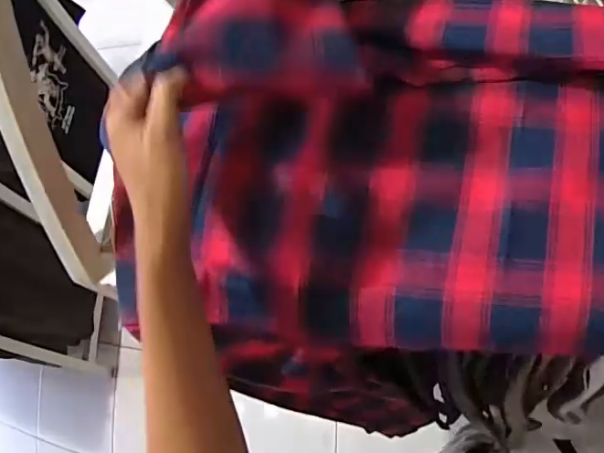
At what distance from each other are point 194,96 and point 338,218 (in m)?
0.156

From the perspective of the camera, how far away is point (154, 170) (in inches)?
14.66

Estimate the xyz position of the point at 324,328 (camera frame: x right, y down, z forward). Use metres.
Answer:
(0.017, 0.086, 0.482)

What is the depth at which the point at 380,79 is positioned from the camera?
0.498 metres

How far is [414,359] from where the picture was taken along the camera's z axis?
62.8 cm

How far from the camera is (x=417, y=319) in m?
0.443

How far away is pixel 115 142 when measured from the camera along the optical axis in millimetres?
395

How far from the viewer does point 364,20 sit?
522 millimetres

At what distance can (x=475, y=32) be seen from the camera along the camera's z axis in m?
0.462

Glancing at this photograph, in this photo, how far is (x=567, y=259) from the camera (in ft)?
1.330

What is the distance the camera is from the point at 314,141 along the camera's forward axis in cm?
50.1

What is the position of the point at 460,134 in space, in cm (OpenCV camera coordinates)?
(13.6, -7.9, 46.7)

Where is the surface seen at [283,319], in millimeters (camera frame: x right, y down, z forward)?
(-19, 77, 480)

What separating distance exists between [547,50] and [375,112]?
162mm
